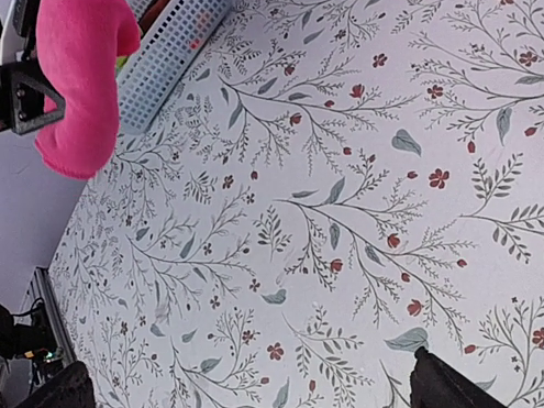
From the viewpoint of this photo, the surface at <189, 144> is 0.498 meters away.
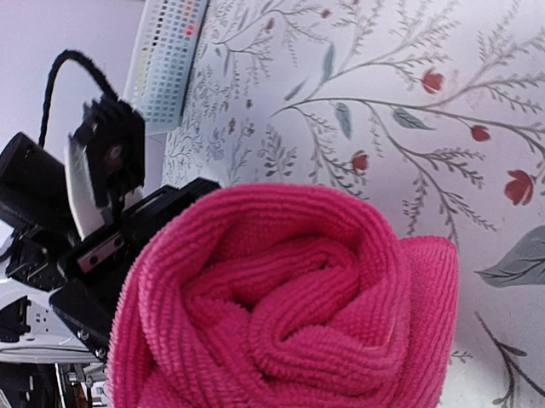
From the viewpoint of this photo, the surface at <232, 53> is 0.292 meters away.
